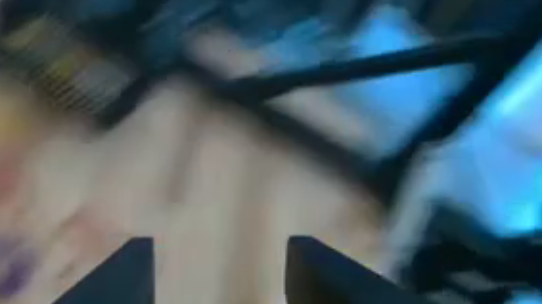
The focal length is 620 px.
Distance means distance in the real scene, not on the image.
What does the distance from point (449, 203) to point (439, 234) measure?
41 millimetres

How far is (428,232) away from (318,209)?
0.187m

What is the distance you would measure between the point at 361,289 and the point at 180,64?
0.656 meters

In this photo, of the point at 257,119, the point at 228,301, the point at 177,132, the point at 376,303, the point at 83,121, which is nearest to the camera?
the point at 376,303

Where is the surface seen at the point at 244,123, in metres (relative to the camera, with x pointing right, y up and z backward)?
(-0.034, 0.034, -0.741)

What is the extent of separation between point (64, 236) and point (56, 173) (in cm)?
6.6

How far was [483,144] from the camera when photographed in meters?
0.820

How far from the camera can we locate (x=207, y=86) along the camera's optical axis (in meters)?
0.730

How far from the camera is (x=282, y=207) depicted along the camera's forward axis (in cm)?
65.4

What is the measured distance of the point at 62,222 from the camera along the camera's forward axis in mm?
451

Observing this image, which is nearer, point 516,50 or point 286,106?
point 516,50

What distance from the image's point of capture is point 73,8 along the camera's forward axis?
2.148 feet

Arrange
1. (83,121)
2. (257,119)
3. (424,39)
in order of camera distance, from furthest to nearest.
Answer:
1. (257,119)
2. (424,39)
3. (83,121)

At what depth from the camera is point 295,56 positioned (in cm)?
71.9

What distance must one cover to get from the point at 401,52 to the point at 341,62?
63 millimetres

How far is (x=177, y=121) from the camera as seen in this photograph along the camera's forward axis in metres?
0.656

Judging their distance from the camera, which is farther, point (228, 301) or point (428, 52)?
point (428, 52)

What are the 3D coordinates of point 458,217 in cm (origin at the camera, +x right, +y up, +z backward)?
(23.1, -8.2, -82.6)

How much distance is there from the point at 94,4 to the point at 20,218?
0.327 meters

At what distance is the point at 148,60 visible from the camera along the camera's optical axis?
0.677m

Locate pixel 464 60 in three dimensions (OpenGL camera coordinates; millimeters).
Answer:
(199, 97, -693)

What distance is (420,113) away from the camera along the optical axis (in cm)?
74.8

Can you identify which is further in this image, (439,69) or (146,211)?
(439,69)
